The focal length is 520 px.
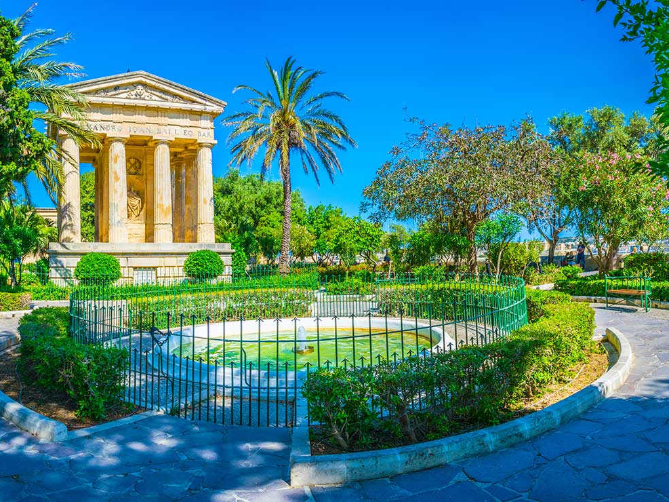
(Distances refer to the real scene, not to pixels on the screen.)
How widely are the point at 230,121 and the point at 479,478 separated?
84.9 ft

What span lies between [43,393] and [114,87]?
24.9 m

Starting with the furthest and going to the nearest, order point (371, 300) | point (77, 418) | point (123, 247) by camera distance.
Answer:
point (123, 247), point (371, 300), point (77, 418)

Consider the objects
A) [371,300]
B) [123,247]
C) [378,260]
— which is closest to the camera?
[371,300]

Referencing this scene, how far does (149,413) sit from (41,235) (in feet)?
103

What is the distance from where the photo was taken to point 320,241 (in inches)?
1448

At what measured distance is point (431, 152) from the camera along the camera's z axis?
868 inches

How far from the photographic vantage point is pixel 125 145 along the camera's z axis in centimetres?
3091

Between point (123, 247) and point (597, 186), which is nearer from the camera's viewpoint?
point (597, 186)

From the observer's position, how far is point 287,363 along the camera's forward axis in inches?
229

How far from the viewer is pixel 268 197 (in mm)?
51555

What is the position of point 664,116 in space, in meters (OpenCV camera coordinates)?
(2.49, -1.02, 3.96)

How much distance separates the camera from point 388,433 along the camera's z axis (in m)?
5.42

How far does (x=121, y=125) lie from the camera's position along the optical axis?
92.7 feet

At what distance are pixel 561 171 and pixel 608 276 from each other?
215 inches

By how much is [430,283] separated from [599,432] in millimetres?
10071

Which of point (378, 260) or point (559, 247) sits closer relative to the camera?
point (378, 260)

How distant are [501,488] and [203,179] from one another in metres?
28.3

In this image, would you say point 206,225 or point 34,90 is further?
point 206,225

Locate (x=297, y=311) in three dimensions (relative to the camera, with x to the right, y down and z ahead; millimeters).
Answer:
(-1132, 1865, 15811)

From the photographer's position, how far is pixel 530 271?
27.0 metres

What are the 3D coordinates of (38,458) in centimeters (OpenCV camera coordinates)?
(-289, 203, 495)

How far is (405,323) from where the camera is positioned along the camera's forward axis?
13564mm
